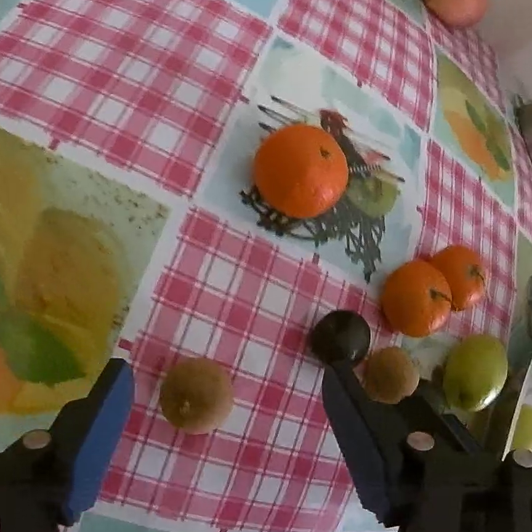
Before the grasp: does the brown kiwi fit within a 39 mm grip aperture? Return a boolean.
true
